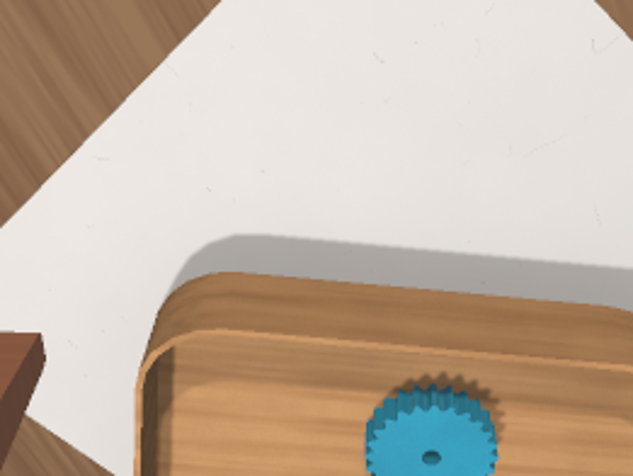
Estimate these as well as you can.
Where along the depth axis is the gear at (430, 445), counting from the camera? Reply in plain English.
Roughly 0.391 meters.

Depth check: which is nearer the camera, the spot at (573, 30) or the spot at (498, 365)? Reply in plain English.
Looks like the spot at (573, 30).

Estimate the true distance between the gear at (430, 445) and the spot at (8, 329). Reply in plain English.
Approximately 0.162 meters.

Need depth of the spot at (8, 329) from the camera. Reply in plain English.
Roughly 0.392 meters from the viewpoint.

What distance separates the spot at (110, 100) from the camera? Reply in plain English.
The camera is 0.342 meters from the spot at (110, 100).

Estimate the distance between the camera and the spot at (471, 292). Reply in plain English.
Around 0.374 meters.

